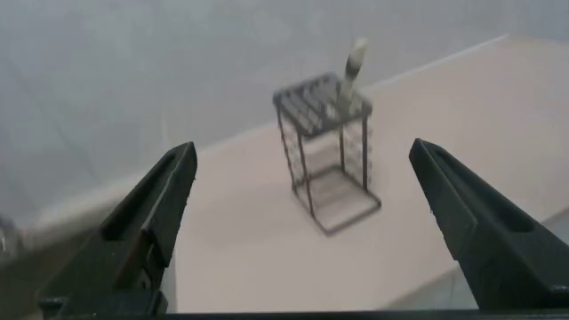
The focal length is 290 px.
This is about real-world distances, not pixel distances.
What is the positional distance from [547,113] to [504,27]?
0.57 m

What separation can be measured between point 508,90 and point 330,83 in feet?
2.07

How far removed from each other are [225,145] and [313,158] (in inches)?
10.66

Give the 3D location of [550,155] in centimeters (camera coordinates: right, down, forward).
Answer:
(51.8, -2.3, 55.6)

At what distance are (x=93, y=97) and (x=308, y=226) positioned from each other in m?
0.59

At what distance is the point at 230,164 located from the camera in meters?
0.73

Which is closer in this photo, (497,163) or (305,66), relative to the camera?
(497,163)

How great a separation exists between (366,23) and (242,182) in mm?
589

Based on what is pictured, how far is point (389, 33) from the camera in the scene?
2.897 ft

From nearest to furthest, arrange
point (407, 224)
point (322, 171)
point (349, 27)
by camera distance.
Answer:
point (407, 224) → point (322, 171) → point (349, 27)

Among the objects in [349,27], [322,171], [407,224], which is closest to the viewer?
[407,224]

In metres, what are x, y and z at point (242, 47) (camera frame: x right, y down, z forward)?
(-0.105, -0.307, 0.749)

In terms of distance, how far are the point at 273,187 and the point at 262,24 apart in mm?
423

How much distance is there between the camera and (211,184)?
67.1 cm

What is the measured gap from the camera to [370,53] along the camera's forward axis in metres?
0.89

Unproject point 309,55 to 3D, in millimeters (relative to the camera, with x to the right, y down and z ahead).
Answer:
(76, -315, 825)

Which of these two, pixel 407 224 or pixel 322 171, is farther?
pixel 322 171

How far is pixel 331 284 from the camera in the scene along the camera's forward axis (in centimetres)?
41.6

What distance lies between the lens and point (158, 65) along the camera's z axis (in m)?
0.70

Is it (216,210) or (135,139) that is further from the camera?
(135,139)

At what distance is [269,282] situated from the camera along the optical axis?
0.44m

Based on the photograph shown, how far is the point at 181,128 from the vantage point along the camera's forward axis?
807mm

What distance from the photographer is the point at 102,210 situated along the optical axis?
0.69 metres
